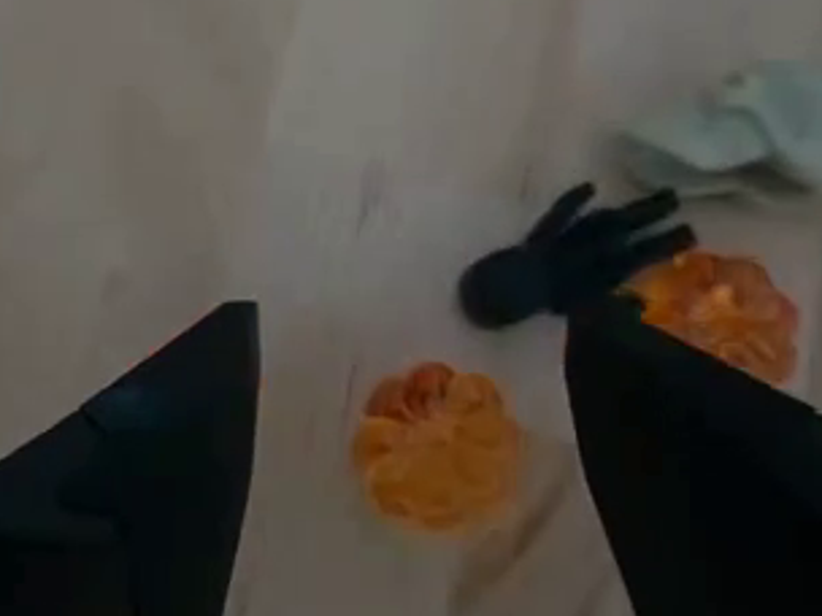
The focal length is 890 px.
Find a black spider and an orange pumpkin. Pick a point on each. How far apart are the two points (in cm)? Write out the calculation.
Black spider: pixel (571, 260), depth ≈ 12.8 cm
Orange pumpkin: pixel (439, 447), depth ≈ 12.2 cm
Difference across the image ≈ 3.2 cm
Depth difference = 12.8 − 12.2 = 0.6 cm
Distance = √(difference across the image² + depth difference²) = √(3.2² + 0.6²) = 3.3 cm
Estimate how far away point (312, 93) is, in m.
0.140
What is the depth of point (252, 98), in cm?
14.0
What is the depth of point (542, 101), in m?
0.141
